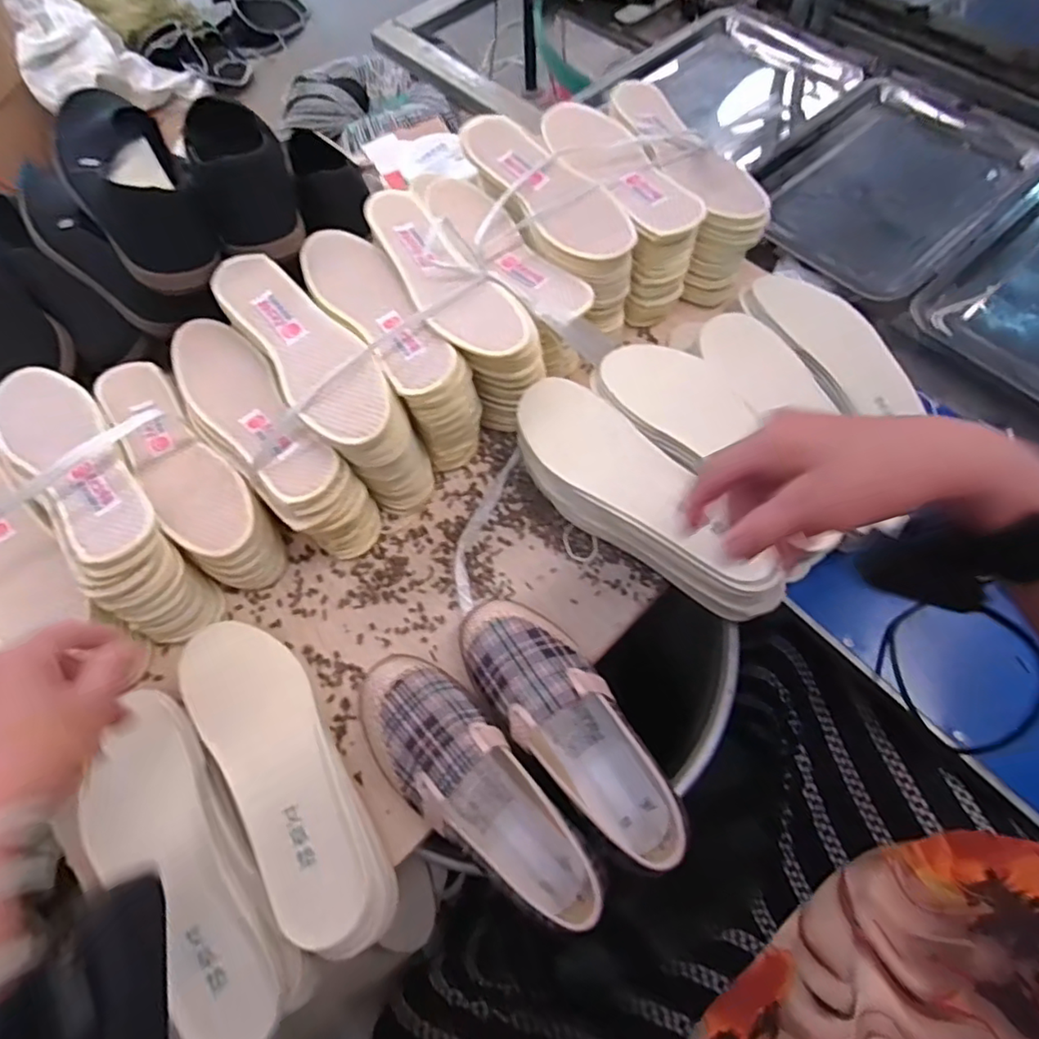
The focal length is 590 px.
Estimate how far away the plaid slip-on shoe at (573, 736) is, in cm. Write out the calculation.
Edge pixels: (472, 608), (683, 859)
Physical size across the line of sight ~ 25.8 cm
Size in pixels = sqrt((683 - 472)**2 + (859 - 608)**2) = 328 px
Distance from the camera = focal length * physical size / size in pixels = 590 * 25.8 / 328 = 46.4 cm
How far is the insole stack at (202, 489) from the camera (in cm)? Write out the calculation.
Edge pixels: (104, 372), (265, 588)
Physical size across the line of sight ~ 25.3 cm
Size in pixels = sqrt((265 - 104)**2 + (588 - 372)**2) = 269 px
Distance from the camera = focal length * physical size / size in pixels = 590 * 25.3 / 269 = 55.5 cm
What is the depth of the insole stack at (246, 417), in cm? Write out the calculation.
Edge pixels: (181, 327), (361, 556)
Physical size across the line of sight ~ 27.0 cm
Size in pixels = sqrt((361 - 181)**2 + (556 - 327)**2) = 291 px
Distance from the camera = focal length * physical size / size in pixels = 590 * 27.0 / 291 = 54.7 cm
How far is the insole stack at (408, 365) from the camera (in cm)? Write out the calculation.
Edge pixels: (312, 234), (474, 457)
Physical size across the line of sight ~ 27.1 cm
Size in pixels = sqrt((474 - 312)**2 + (457 - 234)**2) = 276 px
Distance from the camera = focal length * physical size / size in pixels = 590 * 27.1 / 276 = 57.9 cm
